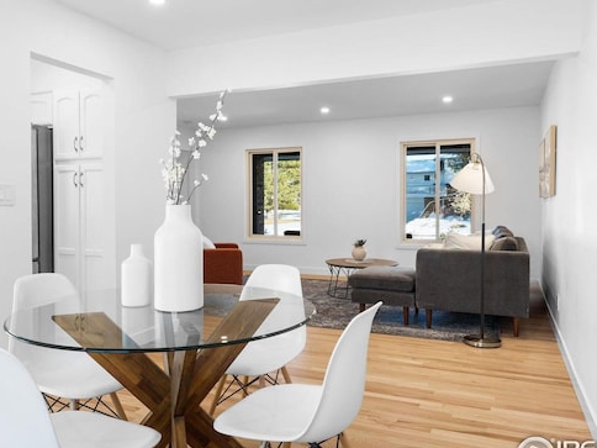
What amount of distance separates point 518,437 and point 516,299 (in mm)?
2124

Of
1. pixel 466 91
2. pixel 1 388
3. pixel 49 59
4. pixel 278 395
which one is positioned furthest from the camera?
pixel 466 91

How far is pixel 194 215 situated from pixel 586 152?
7.09 m

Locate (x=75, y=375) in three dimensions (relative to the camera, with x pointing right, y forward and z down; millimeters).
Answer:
(-944, 2234, 643)

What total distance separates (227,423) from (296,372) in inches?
77.7

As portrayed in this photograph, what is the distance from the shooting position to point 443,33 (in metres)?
3.80

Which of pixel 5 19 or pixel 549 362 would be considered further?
pixel 549 362

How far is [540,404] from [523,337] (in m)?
1.65

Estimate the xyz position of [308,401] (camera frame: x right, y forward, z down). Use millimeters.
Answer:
(37, 1971, 651)

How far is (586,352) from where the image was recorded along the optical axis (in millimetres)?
3080

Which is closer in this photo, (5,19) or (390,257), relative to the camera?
(5,19)

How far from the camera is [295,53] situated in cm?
420

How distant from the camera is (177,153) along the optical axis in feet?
7.24

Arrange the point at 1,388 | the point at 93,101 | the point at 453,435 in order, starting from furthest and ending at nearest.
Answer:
the point at 93,101 > the point at 453,435 > the point at 1,388

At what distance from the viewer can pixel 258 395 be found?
6.58 ft

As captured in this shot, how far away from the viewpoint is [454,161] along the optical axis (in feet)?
26.8

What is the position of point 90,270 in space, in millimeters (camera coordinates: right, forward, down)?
(-1633, 4165, 368)

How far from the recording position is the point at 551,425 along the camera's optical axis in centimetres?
284

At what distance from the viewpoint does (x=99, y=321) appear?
6.32 ft

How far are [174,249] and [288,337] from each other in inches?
33.8

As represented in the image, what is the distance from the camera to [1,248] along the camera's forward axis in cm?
308

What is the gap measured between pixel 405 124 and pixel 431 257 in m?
3.89

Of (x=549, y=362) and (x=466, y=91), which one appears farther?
(x=466, y=91)
